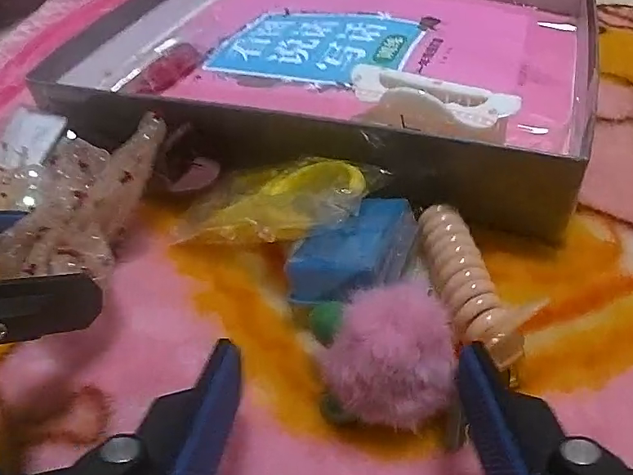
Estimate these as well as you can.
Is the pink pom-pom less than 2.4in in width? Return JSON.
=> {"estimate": true}
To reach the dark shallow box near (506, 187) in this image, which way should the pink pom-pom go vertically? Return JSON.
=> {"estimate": "up"}
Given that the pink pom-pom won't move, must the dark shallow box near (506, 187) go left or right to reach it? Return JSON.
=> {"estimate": "left"}
